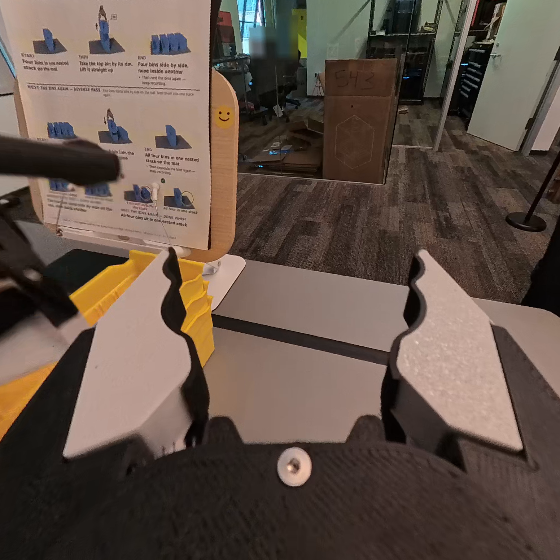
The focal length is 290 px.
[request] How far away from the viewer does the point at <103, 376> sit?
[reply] 74 millimeters
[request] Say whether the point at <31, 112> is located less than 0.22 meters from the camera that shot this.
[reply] no
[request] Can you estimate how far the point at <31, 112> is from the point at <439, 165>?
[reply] 3349 millimeters
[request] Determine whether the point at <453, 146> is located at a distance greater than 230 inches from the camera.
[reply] no
